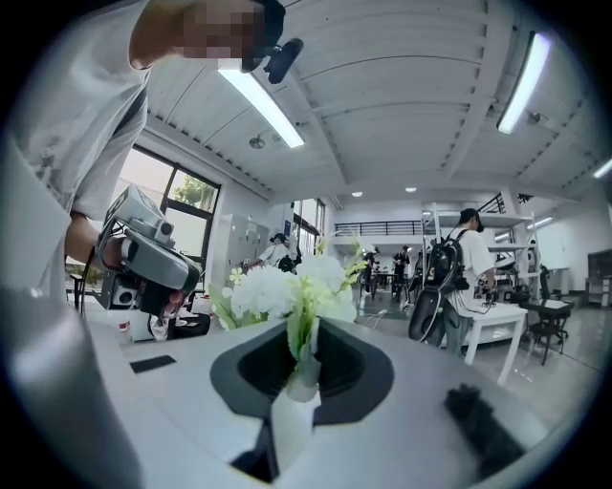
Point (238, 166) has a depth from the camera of 99.4 inches.
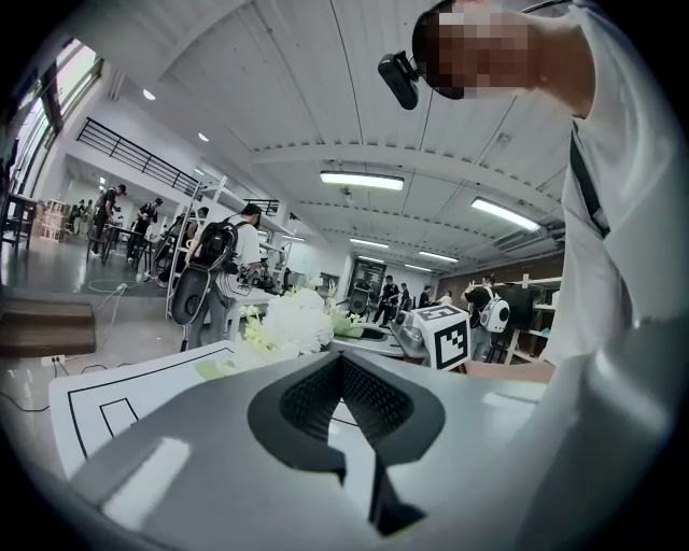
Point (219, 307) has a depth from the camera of 45.0 inches.
